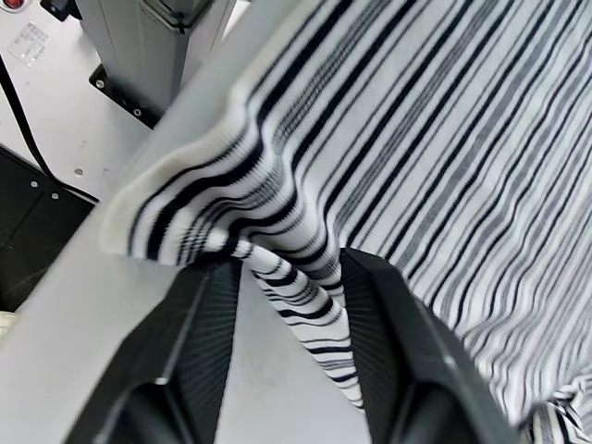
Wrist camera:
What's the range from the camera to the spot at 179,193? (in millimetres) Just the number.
79

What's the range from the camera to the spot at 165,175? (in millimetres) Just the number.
76

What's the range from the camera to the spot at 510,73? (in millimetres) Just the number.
119

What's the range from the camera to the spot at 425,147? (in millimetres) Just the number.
116

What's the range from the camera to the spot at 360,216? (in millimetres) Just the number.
106

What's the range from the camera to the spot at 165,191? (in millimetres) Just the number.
77

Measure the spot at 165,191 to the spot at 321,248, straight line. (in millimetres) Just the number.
53

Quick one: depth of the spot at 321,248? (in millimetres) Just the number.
99

